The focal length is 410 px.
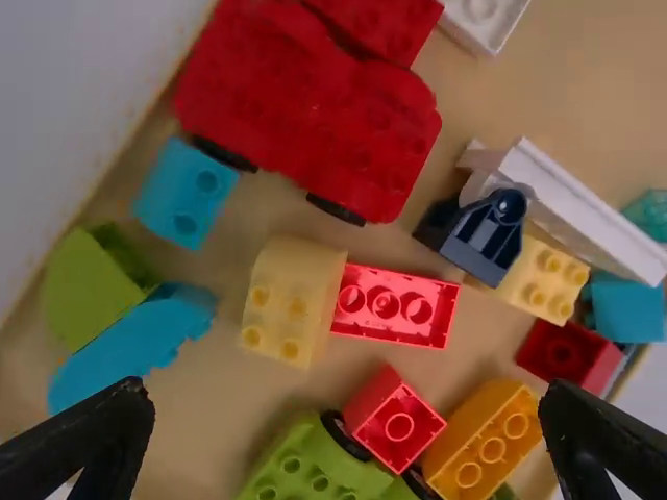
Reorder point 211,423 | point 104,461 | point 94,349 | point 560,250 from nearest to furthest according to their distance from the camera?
point 104,461
point 94,349
point 211,423
point 560,250

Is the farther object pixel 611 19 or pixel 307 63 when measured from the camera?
pixel 611 19

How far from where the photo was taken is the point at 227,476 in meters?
0.191

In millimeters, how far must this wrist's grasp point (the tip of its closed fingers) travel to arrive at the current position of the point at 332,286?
74

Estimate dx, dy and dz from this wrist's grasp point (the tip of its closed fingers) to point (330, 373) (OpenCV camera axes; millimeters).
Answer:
(-6, 23, 100)

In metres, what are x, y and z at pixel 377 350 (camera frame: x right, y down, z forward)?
(0.017, 0.047, 0.198)

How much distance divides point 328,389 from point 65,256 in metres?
0.124

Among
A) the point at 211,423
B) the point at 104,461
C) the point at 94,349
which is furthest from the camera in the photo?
the point at 211,423

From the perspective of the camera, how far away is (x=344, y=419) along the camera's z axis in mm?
189

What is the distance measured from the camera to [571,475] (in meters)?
0.083

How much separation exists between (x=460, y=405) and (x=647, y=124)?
17.9 cm

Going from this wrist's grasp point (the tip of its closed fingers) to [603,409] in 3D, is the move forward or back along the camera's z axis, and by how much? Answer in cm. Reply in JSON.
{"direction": "back", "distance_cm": 2.0}

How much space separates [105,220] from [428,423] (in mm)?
165

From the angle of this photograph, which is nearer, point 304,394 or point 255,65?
point 255,65

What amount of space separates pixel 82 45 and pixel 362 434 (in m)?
0.194

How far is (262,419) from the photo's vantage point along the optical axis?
0.191 metres

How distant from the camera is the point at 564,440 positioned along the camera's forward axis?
86 mm

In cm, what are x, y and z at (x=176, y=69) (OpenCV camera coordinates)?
(-6.3, -7.0, 15.3)

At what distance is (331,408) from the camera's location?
0.197 metres

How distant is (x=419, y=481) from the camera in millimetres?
193

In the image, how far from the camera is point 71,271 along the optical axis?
0.470 ft

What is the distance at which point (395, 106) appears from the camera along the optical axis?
16.0cm

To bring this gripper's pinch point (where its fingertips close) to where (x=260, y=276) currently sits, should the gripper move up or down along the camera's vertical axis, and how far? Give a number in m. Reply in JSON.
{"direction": "up", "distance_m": 0.026}

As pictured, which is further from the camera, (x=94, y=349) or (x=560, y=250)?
(x=560, y=250)

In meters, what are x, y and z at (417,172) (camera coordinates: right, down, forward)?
(0.031, -0.034, 0.169)

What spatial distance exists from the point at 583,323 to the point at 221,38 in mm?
221

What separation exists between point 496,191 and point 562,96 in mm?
77
